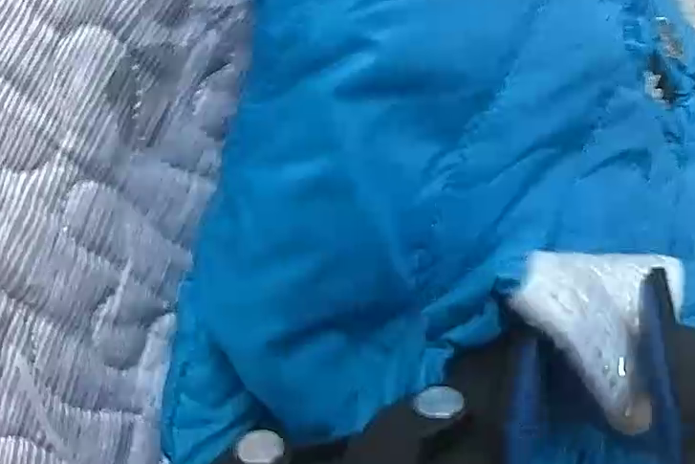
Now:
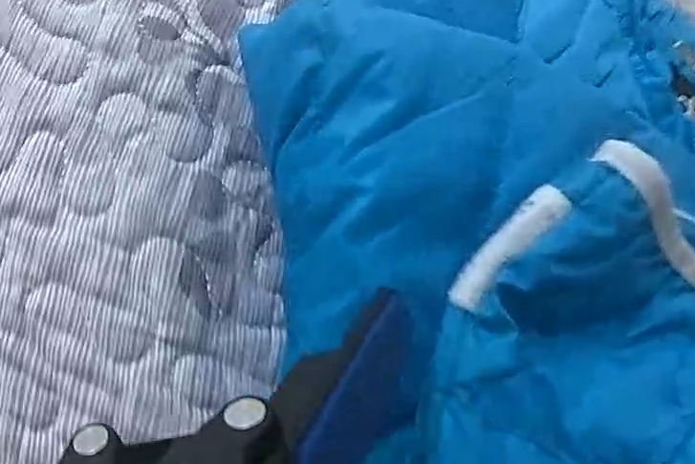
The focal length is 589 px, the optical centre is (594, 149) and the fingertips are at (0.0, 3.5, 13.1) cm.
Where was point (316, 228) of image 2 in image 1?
[301, 72]
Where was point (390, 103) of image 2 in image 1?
out of view
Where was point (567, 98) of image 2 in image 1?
[588, 29]
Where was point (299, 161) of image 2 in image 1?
out of view
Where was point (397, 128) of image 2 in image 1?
out of view
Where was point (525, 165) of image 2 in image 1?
[531, 81]
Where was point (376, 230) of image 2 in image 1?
[370, 96]
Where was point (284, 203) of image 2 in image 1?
[265, 33]
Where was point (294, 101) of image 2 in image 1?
out of view
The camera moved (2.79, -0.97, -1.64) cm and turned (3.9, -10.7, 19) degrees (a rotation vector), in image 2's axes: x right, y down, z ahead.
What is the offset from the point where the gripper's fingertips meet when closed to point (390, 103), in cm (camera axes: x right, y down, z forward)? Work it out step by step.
Same point in image 1: out of view, so can't triangulate
Depth by eye ≈ 15.4 cm
Right of the camera ≈ -5.6 cm
Down from the camera ≈ -1.3 cm
From the fingertips = (right, down, depth) - fingertips = (-5.6, -1.3, 15.4) - (0.0, 3.5, 13.1) = (-5.6, -4.8, 2.3) cm
If I closed now, would that point be between the fingertips? no
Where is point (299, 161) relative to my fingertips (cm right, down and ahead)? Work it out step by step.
Same point in image 1: out of view, so can't triangulate
Depth by eye ≈ 14.3 cm
Right of the camera ≈ -7.9 cm
Down from the camera ≈ 0.3 cm
From the fingertips = (right, down, depth) - fingertips = (-7.9, 0.3, 14.3) - (0.0, 3.5, 13.1) = (-7.9, -3.2, 1.2) cm
If I closed now, would that point be between the fingertips? no
